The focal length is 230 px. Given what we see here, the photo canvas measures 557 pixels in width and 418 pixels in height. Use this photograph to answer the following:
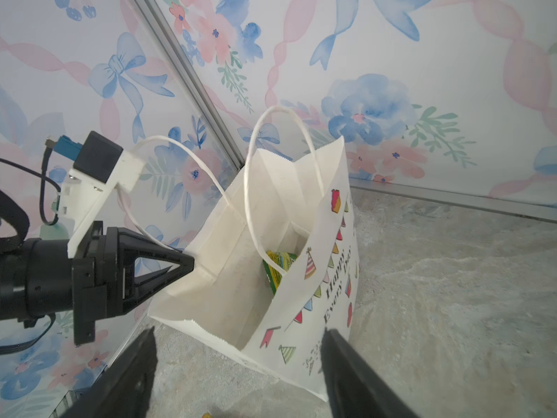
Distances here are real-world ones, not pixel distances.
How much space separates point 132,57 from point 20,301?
0.515 meters

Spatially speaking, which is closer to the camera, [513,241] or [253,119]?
[513,241]

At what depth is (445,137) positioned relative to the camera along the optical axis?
426 mm

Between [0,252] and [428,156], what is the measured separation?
579mm

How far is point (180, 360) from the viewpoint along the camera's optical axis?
0.448m

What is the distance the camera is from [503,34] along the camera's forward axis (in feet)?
1.020

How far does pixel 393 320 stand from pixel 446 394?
0.089 meters

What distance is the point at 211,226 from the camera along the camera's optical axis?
25.5cm

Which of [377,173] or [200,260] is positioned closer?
[200,260]

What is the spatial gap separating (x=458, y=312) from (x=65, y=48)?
2.486ft

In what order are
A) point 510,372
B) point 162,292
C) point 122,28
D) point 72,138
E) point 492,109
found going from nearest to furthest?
point 162,292 < point 510,372 < point 492,109 < point 72,138 < point 122,28

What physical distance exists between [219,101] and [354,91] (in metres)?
0.346

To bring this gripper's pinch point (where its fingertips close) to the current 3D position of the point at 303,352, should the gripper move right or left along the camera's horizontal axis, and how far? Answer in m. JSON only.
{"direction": "right", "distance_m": 0.039}

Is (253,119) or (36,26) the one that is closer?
(36,26)

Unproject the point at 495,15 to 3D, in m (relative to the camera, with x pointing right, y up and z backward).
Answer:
(0.231, 0.198, -0.302)

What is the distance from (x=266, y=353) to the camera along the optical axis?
0.632 feet

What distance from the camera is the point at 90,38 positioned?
398 millimetres

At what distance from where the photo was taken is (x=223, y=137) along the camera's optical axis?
27.18 inches

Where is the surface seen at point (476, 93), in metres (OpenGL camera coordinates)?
(0.259, 0.144, -0.364)

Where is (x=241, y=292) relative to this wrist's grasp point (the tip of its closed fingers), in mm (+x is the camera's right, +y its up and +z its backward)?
(-34, -52, -209)

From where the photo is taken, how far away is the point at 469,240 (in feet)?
1.393

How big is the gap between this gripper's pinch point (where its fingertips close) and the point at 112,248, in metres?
0.141

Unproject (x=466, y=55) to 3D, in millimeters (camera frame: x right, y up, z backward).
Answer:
(228, 179, -338)

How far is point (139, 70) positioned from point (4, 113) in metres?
0.262

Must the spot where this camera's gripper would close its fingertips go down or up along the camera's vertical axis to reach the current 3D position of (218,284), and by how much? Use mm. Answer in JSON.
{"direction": "down", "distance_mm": 34}

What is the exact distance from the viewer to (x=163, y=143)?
0.561 meters

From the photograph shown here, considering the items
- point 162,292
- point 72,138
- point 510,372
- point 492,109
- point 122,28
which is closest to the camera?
point 162,292
